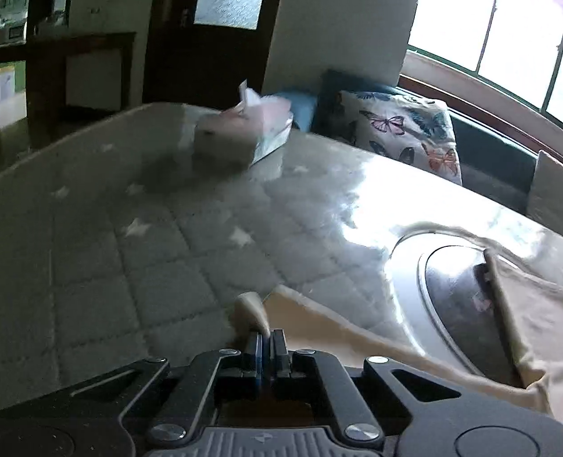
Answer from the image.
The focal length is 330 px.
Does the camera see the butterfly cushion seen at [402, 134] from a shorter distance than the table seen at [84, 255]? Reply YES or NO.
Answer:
NO.
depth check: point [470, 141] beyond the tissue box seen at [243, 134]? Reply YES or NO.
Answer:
YES.
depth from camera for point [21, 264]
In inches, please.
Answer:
Approximately 7.4 inches.
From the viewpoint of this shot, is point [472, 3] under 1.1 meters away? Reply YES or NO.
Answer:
NO.
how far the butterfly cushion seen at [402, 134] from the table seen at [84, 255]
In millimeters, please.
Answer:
Roughly 1503 millimeters.
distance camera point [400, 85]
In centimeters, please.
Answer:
Its depth is about 196.7 centimeters.
